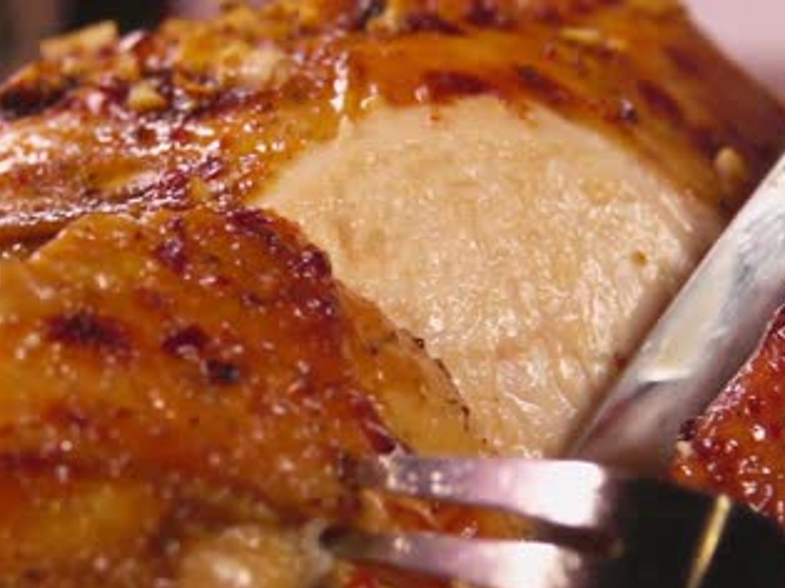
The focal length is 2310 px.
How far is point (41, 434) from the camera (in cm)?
26.8
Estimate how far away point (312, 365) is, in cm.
28.7
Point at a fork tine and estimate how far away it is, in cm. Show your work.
Location: (474, 564)
Edges: (320, 536), (596, 566)
Size in pixels = √((596 − 320)² + (566 − 536)²) = 278 px
Real size ≈ 3.2 cm
Depth = focal length × real size / size in pixels = 2310 × 3.2 / 278 = 26.6 cm
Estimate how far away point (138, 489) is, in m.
0.268
